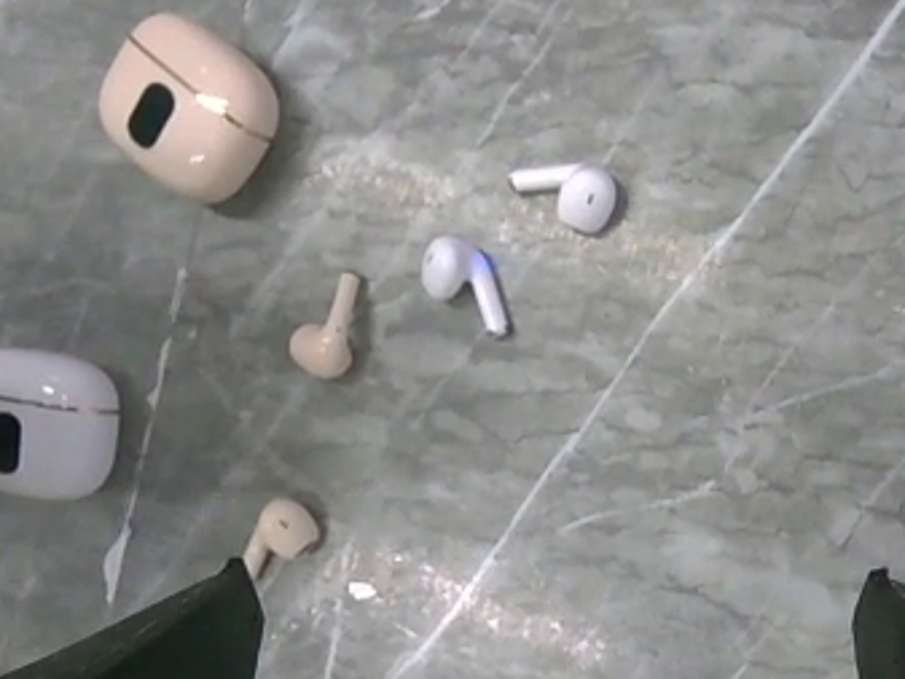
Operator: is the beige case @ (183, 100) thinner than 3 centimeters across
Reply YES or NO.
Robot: NO.
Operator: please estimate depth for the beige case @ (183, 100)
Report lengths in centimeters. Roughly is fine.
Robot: That's 30 centimeters.
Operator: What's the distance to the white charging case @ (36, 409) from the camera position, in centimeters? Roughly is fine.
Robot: The camera is 31 centimeters from the white charging case @ (36, 409).
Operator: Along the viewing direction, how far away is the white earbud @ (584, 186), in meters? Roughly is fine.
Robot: Approximately 0.28 meters.
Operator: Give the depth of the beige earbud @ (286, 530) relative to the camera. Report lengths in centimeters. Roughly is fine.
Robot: Roughly 31 centimeters.
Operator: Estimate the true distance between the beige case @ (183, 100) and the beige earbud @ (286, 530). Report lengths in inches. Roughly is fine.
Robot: Approximately 5 inches.
